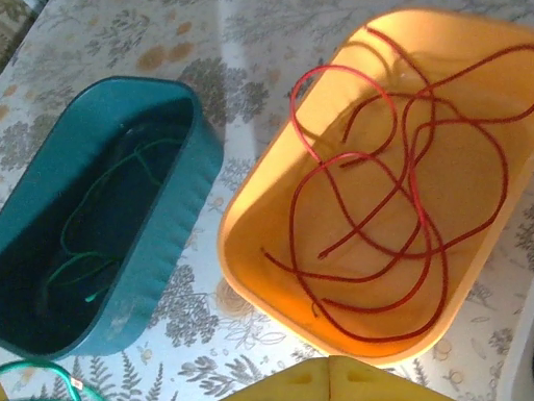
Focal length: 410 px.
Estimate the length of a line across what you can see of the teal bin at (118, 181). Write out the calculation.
Actual size: about 15.6 cm
Edges: (18, 181), (179, 256)
Apparent size = sqrt((179 - 18)^2 + (256 - 181)^2) = 178 px
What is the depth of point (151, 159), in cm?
40.7
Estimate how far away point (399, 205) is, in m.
0.307
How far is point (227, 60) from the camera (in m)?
0.439
